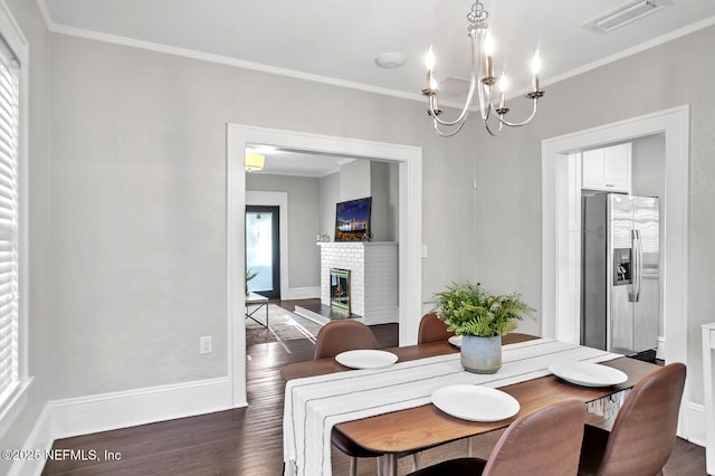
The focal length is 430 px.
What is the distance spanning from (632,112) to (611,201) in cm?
119

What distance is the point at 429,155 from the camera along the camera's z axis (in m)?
3.99

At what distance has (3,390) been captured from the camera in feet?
5.86

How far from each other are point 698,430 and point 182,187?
11.9 feet

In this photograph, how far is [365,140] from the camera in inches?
145

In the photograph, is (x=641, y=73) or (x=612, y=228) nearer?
(x=641, y=73)

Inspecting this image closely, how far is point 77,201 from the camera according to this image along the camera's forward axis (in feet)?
8.93

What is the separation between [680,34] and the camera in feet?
8.81

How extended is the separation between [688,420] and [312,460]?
2569 millimetres

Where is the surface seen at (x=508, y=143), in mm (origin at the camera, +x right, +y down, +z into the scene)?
(1359, -847, 3902)

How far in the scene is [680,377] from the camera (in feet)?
4.84

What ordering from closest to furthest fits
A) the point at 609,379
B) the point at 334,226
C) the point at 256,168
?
the point at 609,379 → the point at 256,168 → the point at 334,226

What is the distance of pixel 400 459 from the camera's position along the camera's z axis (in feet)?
7.96

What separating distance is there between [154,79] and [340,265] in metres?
4.59

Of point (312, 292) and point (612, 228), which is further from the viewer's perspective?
point (312, 292)

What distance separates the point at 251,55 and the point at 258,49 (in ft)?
0.38

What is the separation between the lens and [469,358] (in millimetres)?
1758

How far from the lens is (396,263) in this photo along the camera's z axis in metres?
6.67

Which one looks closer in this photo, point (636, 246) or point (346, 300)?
point (636, 246)

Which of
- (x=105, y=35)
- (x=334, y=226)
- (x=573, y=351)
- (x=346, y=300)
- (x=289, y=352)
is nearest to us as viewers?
(x=573, y=351)

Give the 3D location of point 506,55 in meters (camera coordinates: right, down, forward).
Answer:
(1.04, -1.28, 3.04)

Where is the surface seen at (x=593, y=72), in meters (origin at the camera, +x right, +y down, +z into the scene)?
(1.75, -1.23, 3.22)

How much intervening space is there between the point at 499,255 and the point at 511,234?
0.23 m
